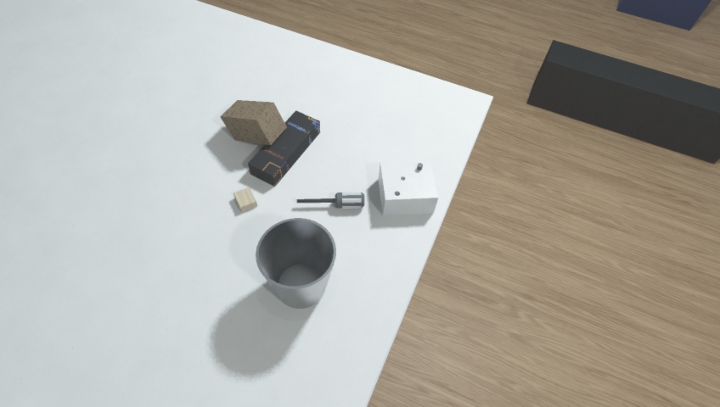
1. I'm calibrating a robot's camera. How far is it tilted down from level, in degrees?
56 degrees
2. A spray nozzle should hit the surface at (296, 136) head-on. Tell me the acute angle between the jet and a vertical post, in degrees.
0 degrees
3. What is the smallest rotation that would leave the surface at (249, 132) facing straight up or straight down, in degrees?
90 degrees
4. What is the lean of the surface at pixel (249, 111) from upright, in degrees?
66 degrees
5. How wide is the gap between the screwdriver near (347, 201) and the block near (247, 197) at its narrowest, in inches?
2.1 inches
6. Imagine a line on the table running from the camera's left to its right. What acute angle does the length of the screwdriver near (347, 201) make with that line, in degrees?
3 degrees
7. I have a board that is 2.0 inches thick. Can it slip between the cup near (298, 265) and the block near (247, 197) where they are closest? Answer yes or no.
yes
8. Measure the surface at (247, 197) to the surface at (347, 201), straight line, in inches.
5.4 inches
